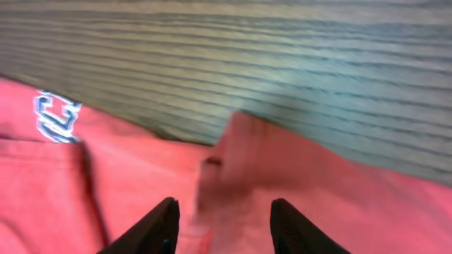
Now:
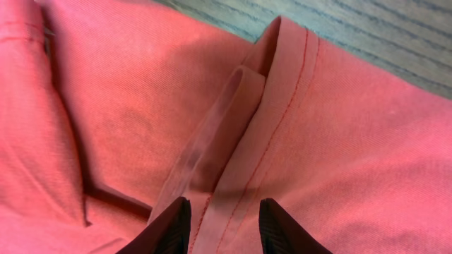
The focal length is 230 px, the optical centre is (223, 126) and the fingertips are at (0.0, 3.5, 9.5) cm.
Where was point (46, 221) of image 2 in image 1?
out of view
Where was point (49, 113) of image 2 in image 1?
[82, 215]
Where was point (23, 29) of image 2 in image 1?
[68, 163]
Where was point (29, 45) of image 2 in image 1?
[71, 172]
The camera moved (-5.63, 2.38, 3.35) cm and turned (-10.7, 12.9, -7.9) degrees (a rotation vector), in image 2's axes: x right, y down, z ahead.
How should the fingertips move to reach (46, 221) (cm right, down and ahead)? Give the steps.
Match in image 1: out of view, so can't triangulate
Depth ~ 11.2 cm
Right of the camera ~ -8.8 cm
Down from the camera ~ 4.7 cm
From the fingertips = (right, down, depth) - fingertips = (-8.8, 4.7, 11.2) - (0.0, 3.5, 9.5) = (-8.8, 1.2, 1.7) cm
Would the fingertips close on that exact spot? no
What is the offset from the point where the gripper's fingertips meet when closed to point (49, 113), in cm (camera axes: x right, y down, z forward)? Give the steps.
Match in image 1: (82, 215)
Lens distortion: small
Corrected for the turn = (82, 215) rotated by (10.7, -12.9, 7.9) degrees = (-2, 154)
Disparity in x = -2 - 49 = -51 px
Pixels from centre = -2 - 223 = -225 px
Depth = (focal length * move right - pixels from centre * move ahead) / disparity = (230 * (-5.63) - (-225) * 3.35) / (-51) = (-1294.9 - (-753.75)) / (-51) = -541.15 / (-51) = 10.6 cm
Right of the camera ~ -8.2 cm
Down from the camera ~ -0.6 cm
From the fingertips = (right, down, depth) - fingertips = (-8.2, -0.6, 10.6) - (0.0, 3.5, 9.5) = (-8.2, -4.1, 1.1) cm
Would the fingertips close on that exact spot? no
